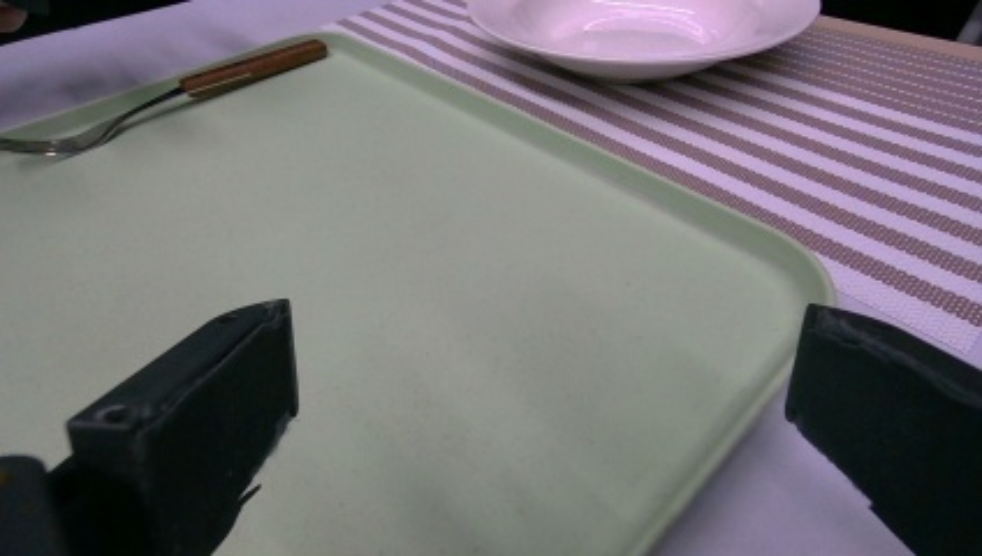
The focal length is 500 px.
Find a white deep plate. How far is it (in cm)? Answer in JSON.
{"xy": [612, 40], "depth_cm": 33.1}
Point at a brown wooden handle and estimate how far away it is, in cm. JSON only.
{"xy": [232, 75], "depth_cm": 32.6}
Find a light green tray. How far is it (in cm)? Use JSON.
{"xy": [547, 309], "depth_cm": 18.1}
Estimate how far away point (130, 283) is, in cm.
20.8
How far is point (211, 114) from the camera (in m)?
0.306
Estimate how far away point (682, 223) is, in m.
0.205
